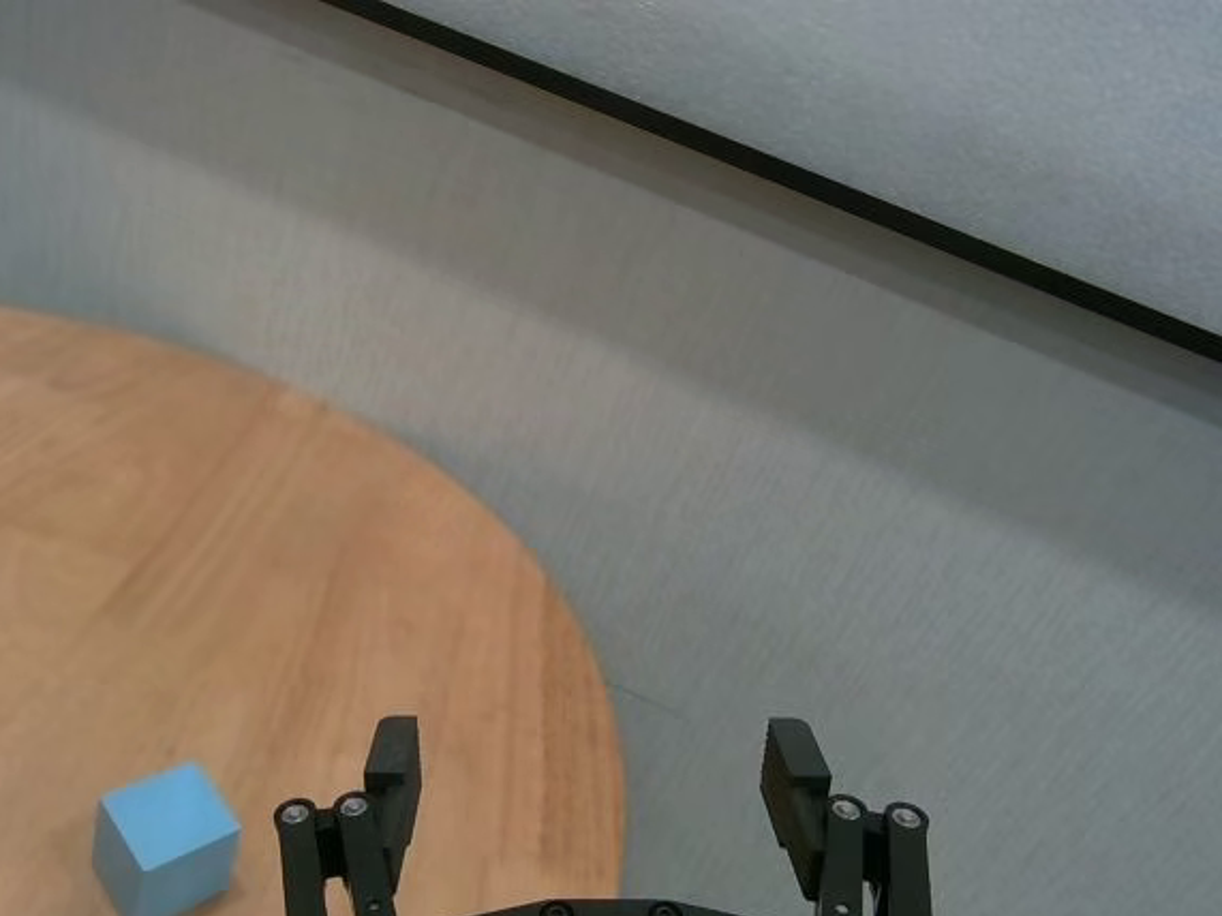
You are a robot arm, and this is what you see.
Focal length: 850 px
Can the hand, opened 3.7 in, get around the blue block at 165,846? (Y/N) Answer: Y.
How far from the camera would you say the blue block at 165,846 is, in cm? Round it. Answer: 24 cm.
